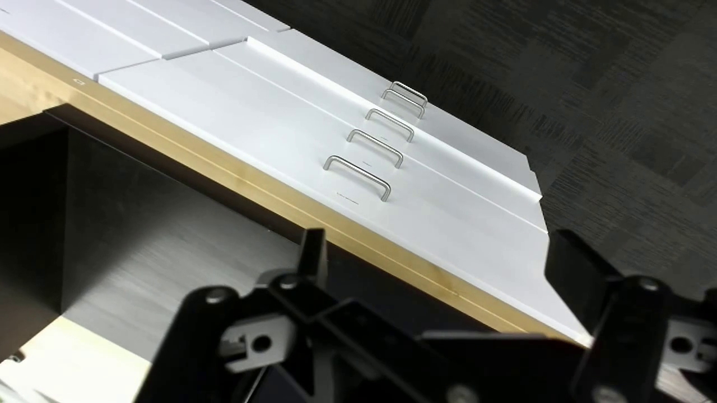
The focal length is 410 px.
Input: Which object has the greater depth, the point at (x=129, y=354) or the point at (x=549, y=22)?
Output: point at (x=549, y=22)
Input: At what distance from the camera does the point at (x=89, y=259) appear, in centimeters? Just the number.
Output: 62.8
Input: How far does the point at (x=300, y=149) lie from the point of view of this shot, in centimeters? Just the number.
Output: 66.1
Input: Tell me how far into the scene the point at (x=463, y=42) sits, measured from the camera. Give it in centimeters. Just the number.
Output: 124.8
